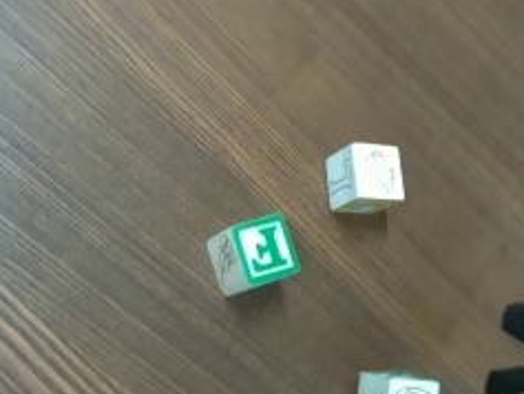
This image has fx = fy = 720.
The plain pale cube at pixel (365, 164) is approximately 1.5 inches in width.
